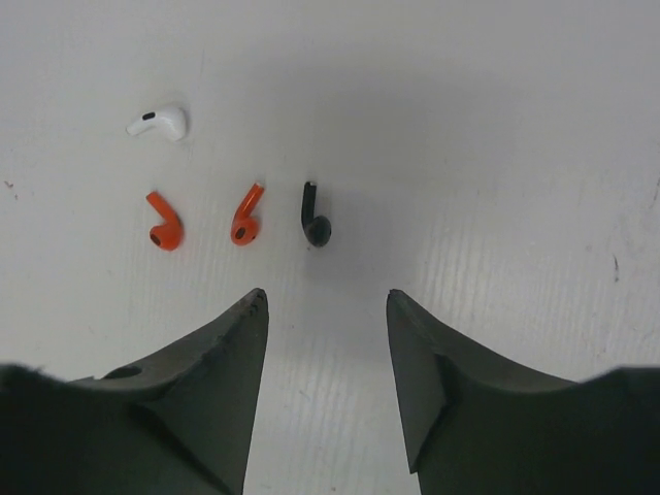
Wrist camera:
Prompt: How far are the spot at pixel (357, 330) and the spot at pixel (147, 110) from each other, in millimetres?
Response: 157 millimetres

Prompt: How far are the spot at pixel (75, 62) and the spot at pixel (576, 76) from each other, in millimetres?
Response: 251 millimetres

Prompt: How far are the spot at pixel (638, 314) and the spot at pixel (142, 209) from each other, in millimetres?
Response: 256 millimetres

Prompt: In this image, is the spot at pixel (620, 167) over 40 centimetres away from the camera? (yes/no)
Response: No

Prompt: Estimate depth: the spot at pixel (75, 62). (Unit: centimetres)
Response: 20.8 centimetres

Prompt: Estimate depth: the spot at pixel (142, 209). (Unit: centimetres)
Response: 21.2 centimetres

